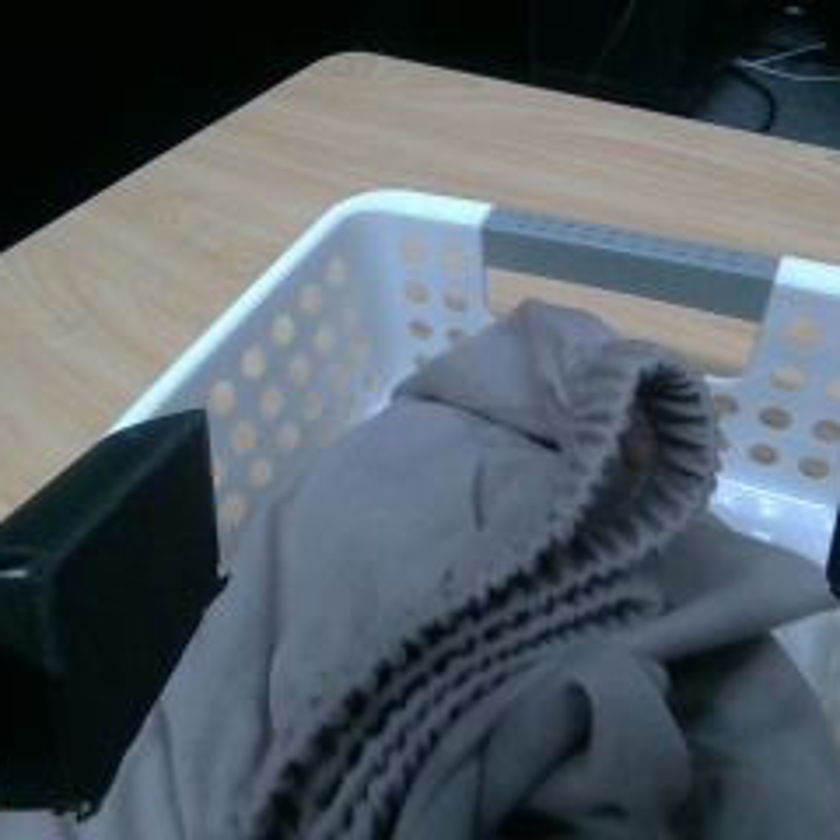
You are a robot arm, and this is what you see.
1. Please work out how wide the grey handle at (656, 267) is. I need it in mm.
15 millimeters
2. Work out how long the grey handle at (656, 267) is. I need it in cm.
8 centimeters
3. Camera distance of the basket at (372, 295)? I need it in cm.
24 centimeters
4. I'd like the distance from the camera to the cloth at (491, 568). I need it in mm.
133 millimeters
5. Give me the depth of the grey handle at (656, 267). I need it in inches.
8 inches
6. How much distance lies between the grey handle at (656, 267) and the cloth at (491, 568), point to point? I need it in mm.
104 millimeters
